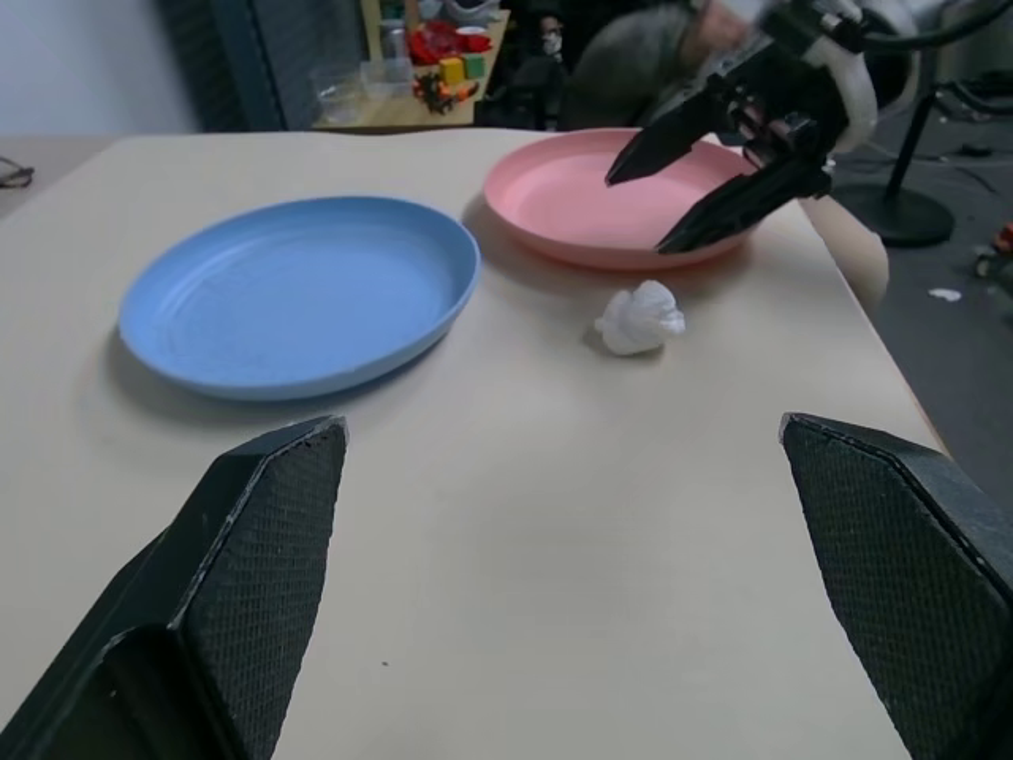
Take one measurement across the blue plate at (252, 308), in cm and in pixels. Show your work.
Actual size ≈ 18.4 cm
Endpoints: (120, 335), (479, 263)
Size in the image = sqrt((479 - 120)^2 + (335 - 263)^2) = 366 px
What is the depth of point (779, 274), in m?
0.373
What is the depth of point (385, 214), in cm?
40.9
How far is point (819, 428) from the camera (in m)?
0.092
